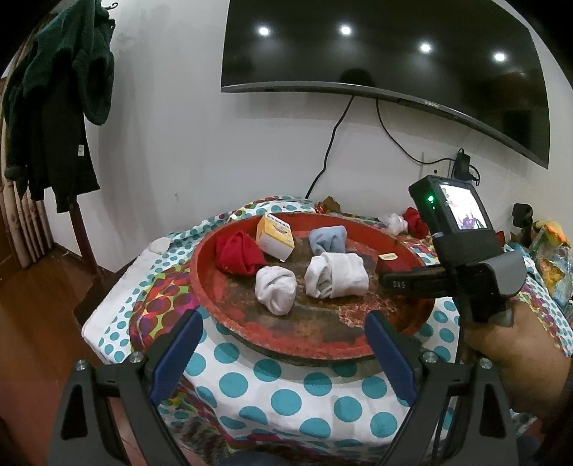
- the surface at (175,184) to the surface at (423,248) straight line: 0.754 m.
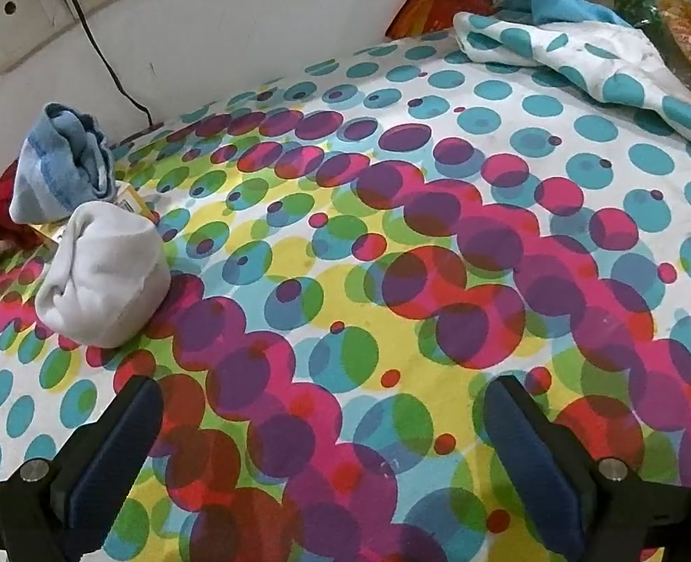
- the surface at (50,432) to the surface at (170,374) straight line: 0.072 m.
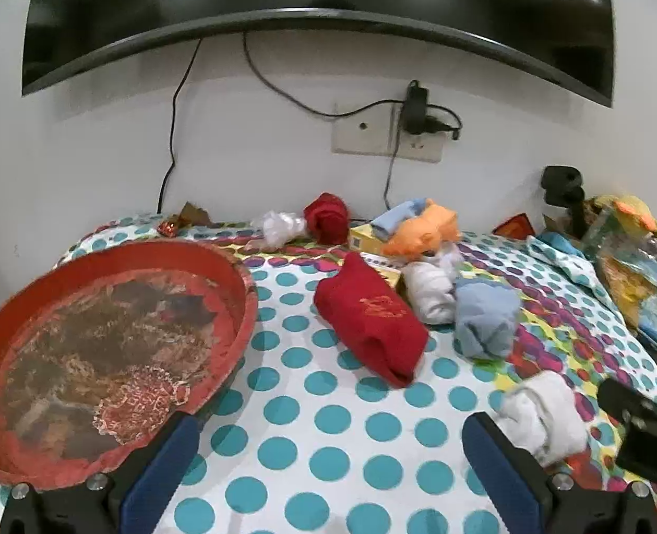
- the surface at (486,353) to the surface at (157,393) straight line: 0.269 m.
